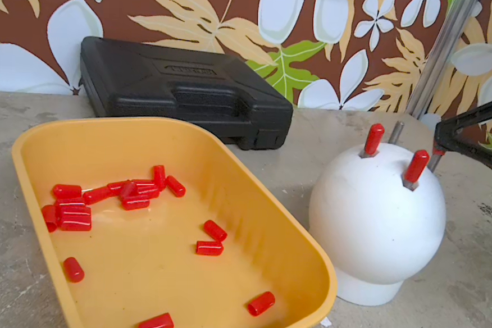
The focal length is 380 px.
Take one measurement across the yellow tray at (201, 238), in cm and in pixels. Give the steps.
True size ~ 16.2 cm
Edge pixels: (57, 294), (283, 207)
Size in pixels = sqrt((283 - 57)**2 + (294 - 207)**2) = 242 px
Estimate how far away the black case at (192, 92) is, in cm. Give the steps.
True size ~ 25.5 cm
Edge pixels: (81, 67), (292, 115)
Size in pixels = sqrt((292 - 81)**2 + (115 - 67)**2) = 216 px
Distance = focal length * true size / size in pixels = 380 * 25.5 / 216 = 44.9 cm
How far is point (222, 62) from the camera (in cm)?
55.4
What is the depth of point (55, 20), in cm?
47.3
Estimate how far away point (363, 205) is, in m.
0.290
